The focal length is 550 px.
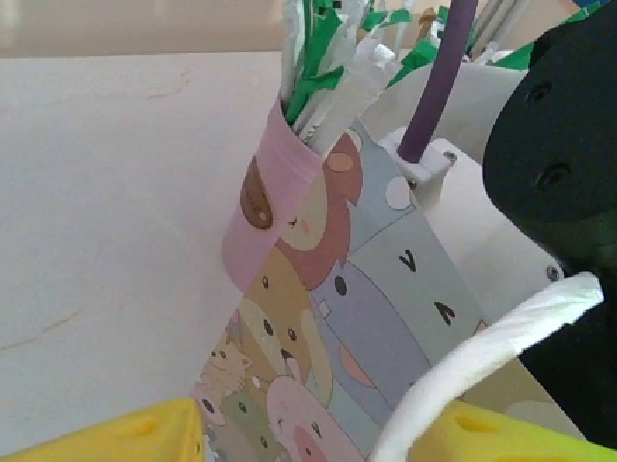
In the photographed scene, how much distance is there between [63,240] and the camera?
15.93 inches

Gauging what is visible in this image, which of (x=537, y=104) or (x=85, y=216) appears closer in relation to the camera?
(x=537, y=104)

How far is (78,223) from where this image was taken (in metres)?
0.418

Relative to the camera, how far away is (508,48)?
33.32 inches

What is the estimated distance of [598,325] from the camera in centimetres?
15.8

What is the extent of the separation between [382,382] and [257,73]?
0.517 m

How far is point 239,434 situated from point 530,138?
20.8 centimetres

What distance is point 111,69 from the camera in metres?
0.538

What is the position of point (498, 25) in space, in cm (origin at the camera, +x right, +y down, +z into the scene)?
(28.8, -31.2, 83.5)

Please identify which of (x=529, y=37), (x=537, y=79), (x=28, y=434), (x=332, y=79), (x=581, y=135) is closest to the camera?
(x=581, y=135)

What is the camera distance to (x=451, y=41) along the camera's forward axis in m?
0.147

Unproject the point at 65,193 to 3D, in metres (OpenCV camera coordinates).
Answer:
(-0.192, -0.030, 0.431)

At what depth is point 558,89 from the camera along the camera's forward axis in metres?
0.110

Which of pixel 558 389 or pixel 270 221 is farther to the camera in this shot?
pixel 270 221

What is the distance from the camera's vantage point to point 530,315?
0.281ft

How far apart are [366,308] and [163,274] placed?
0.957 ft

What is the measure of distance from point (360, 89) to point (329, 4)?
6.1cm

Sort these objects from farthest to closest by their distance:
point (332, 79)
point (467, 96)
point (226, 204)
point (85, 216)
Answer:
point (226, 204)
point (85, 216)
point (332, 79)
point (467, 96)

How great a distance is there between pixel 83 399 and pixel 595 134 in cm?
33.4

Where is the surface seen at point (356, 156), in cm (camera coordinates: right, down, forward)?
(1.2, -1.9, 14.3)

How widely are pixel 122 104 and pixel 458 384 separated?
0.498 m

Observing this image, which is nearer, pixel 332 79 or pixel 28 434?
pixel 332 79

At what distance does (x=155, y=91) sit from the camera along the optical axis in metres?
0.540
